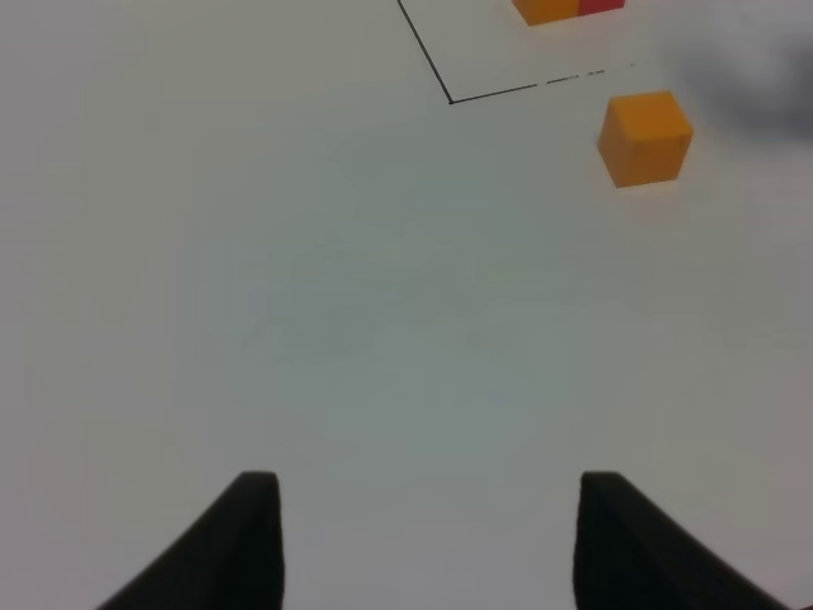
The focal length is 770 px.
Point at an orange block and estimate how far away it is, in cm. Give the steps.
Pixel: (644, 140)
Opposite edges: (598, 145), (693, 132)
Apparent span = sqrt((693 - 598)**2 + (145 - 132)**2) = 96 px
Actual span ~ 5.7 cm
Distance = focal length * actual span / apparent span = 770 * 5.7 / 96 = 45.7 cm
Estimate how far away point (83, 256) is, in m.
0.432
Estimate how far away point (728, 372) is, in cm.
37.8
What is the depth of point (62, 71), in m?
0.535
